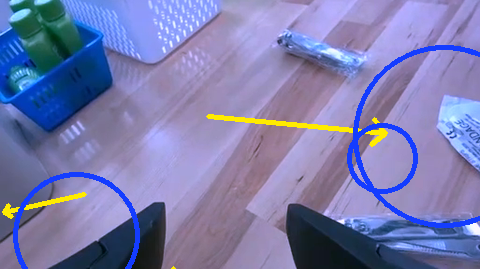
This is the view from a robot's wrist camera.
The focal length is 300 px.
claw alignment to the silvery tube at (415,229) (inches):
right: 4.5; down: 1.4
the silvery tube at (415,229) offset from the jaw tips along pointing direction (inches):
2.0
